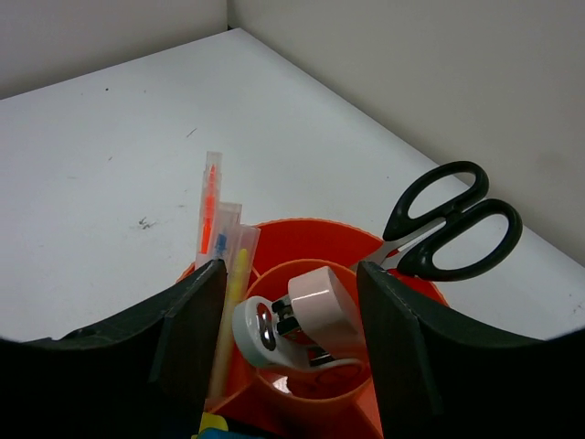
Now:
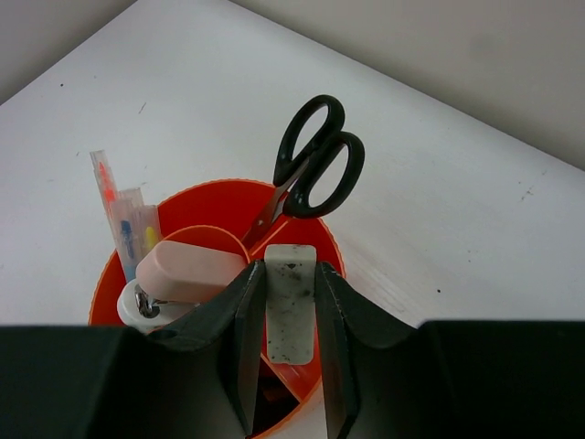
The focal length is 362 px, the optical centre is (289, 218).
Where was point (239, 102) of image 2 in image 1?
[295, 155]
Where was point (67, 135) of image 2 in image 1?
[103, 138]
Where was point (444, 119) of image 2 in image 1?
[495, 221]
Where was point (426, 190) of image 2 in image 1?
[480, 284]
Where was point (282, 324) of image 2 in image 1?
hidden
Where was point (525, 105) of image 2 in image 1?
[579, 226]
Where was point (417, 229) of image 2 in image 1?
hidden
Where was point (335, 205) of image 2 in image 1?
[477, 272]
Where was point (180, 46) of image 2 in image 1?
[240, 90]
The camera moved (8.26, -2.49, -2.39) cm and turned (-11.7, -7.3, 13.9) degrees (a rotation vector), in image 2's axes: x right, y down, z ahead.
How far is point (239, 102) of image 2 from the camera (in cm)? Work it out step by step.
Match in image 1: (295, 155)
Lens distortion: small
Without the rotation = (295, 155) rotated by (11.7, 7.3, -13.9) degrees = (317, 69)
Disparity in x = 317 - 239 = 78 px
Pixels from centre = 317 - 289 = 28 px
Depth = (focal length * move right - pixels from centre * move ahead) / disparity = (362 * 8.26 - 28 * (-2.39)) / 78 = (2990.12 - (-66.92)) / 78 = 3057.04 / 78 = 39.2 cm
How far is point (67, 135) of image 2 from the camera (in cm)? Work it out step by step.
Match in image 1: (103, 138)
Lens distortion: small
Without the rotation = (103, 138) rotated by (11.7, 7.3, -13.9) degrees = (127, 107)
Disparity in x = 127 - 67 = 60 px
Pixels from centre = 127 - 289 = -162 px
Depth = (focal length * move right - pixels from centre * move ahead) / disparity = (362 * 8.26 - (-162) * (-2.39)) / 60 = (2990.12 - 387.18) / 60 = 2602.94 / 60 = 43.4 cm
